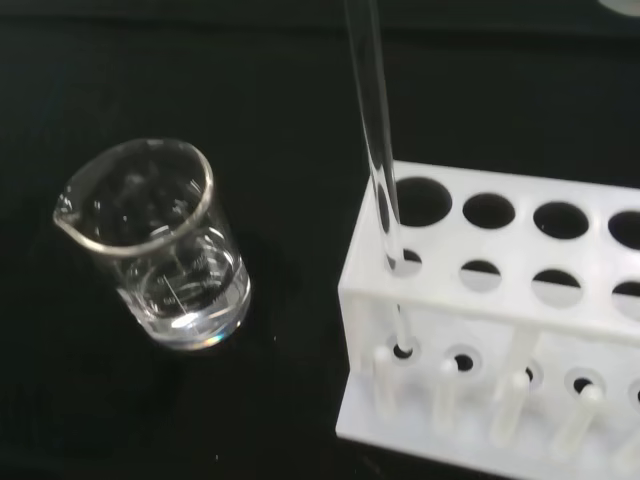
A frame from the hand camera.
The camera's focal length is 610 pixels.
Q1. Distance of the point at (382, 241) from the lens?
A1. Roughly 25.5 cm.

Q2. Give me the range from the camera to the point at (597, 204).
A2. Roughly 25.3 cm.

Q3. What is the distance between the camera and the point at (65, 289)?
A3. Roughly 36.7 cm.

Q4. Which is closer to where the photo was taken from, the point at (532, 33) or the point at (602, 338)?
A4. The point at (602, 338).

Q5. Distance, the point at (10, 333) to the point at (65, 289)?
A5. Roughly 3.8 cm.

